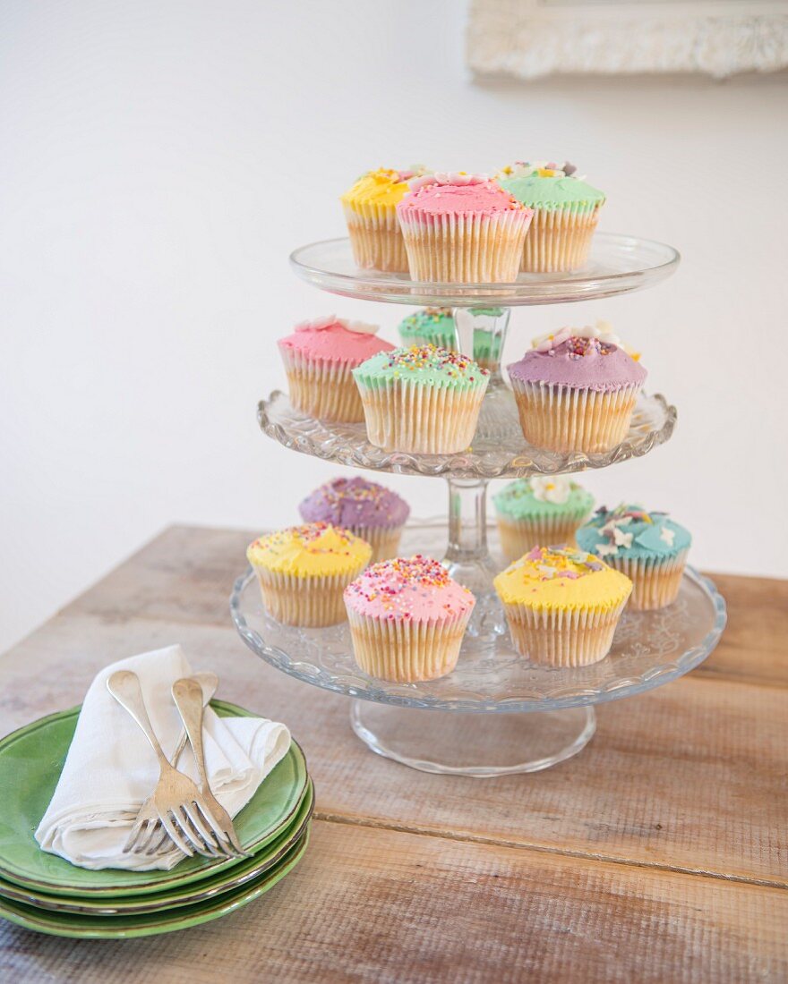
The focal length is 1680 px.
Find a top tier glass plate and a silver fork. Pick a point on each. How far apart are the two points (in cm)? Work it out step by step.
Top tier glass plate: pixel (529, 288), depth ≈ 97.4 cm
Silver fork: pixel (169, 784), depth ≈ 91.4 cm
Difference across the image ≈ 34.3 cm
Depth difference = 97.4 − 91.4 = 6.0 cm
Straight-line distance = √(difference across the image² + depth difference²) = √(34.3² + 6.0²) = 34.8 cm
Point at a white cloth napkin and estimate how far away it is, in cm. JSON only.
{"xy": [134, 766], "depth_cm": 93.9}
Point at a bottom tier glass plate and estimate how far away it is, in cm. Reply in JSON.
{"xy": [494, 657], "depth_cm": 107.7}
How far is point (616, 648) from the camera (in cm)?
107.7
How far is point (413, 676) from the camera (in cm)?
103.3
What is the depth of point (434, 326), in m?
1.17
